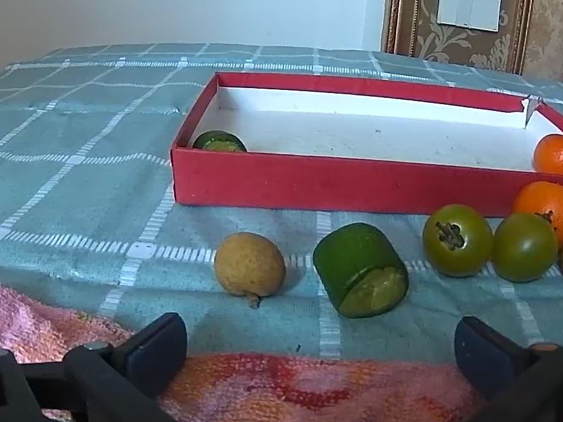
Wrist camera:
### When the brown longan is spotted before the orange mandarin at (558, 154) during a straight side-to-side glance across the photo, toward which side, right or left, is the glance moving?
right

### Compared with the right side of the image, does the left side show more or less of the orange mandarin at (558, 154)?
less

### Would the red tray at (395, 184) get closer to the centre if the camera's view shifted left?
no

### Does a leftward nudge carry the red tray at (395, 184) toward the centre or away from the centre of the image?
toward the centre

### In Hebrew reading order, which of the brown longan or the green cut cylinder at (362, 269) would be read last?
the brown longan

